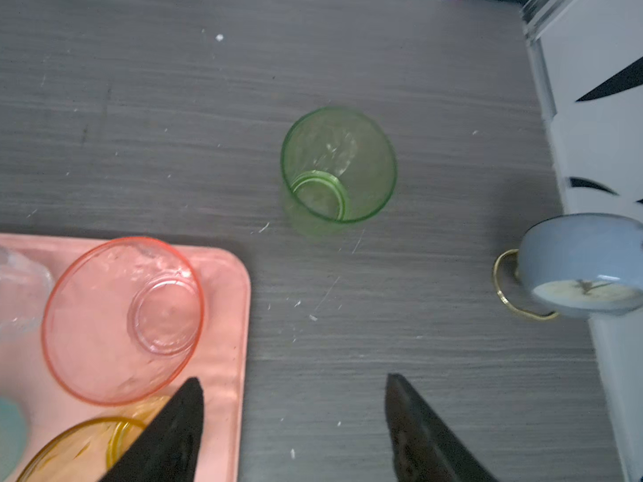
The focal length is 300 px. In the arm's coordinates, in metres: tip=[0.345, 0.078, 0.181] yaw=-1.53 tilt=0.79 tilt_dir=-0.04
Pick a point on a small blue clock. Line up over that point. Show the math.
Small blue clock: pixel (592, 267)
Spot straight below the gripper: (277, 347)
Gap right in the picture ≈ 0.230 m
Gap up in the picture ≈ 0.053 m
Picture right, in the arm's axes = (cos(yaw), sin(yaw)) = (cos(-1.53), sin(-1.53)) = (0.041, -0.999)
Picture up, in the arm's axes = (-sin(yaw), cos(yaw)) = (0.999, 0.041)
Move = gap right × picture right + gap up × picture up = 0.230 × (0.041, -0.999) + 0.053 × (0.999, 0.041) = (0.062, -0.228) m
Target = tip + move = (0.345, 0.078) + (0.062, -0.228) = (0.407, -0.150) m
Distance to move = √(0.062² + (-0.228)²) = 0.236 m
Lined up to begin with (within 0.02 m)? 0.236 ≥ 0.02, so no
